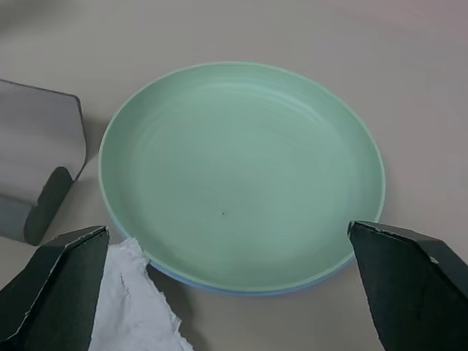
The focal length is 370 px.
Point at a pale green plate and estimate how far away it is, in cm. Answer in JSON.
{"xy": [238, 169], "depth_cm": 26.7}
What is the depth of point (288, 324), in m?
0.21
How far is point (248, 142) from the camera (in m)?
0.28
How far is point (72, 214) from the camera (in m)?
0.25
